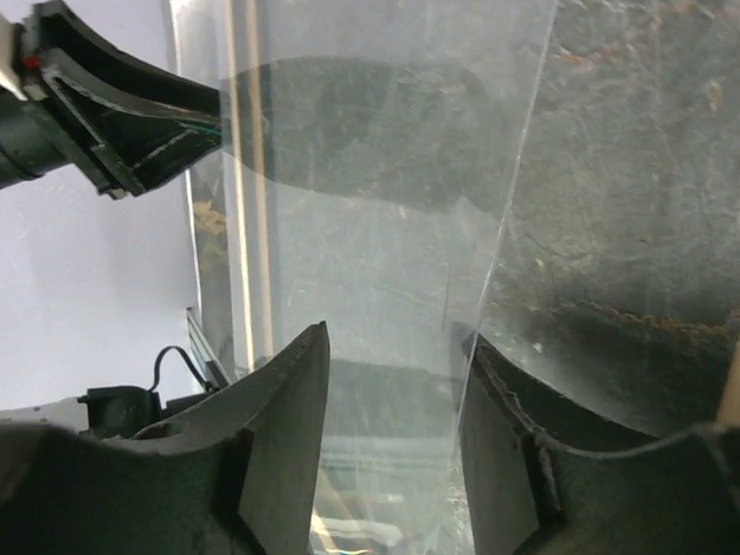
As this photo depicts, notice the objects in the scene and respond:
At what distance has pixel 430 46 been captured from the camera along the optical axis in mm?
169

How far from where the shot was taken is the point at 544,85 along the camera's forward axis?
0.128 meters

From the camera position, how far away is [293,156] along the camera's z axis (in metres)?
0.302

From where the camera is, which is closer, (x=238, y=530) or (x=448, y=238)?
(x=238, y=530)

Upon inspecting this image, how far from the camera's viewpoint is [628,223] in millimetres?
112

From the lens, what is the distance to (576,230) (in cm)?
12.5

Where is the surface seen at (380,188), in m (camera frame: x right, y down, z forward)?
(0.005, -0.037, 0.213)

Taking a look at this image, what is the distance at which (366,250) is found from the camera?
0.232 m

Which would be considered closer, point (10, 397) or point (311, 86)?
point (311, 86)

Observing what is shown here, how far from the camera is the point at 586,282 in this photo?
12.4cm

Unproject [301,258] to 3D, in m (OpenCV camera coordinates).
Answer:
(-0.041, -0.012, 0.314)

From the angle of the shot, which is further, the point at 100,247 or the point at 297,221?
the point at 100,247

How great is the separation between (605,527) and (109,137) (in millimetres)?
354

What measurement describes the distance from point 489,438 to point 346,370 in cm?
19.0

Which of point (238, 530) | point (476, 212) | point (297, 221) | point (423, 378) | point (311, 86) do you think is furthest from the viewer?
point (297, 221)

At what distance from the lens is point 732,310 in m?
0.094

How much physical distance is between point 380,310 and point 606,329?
0.118 m

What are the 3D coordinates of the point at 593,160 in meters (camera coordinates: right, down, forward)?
(0.053, -0.028, 0.118)

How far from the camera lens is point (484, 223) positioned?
0.156m

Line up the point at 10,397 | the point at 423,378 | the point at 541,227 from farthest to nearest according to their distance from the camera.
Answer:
the point at 10,397 > the point at 423,378 > the point at 541,227

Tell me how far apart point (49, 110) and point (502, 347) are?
0.966 ft

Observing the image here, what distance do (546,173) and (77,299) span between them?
2.757 feet

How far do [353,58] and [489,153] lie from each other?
0.099 m
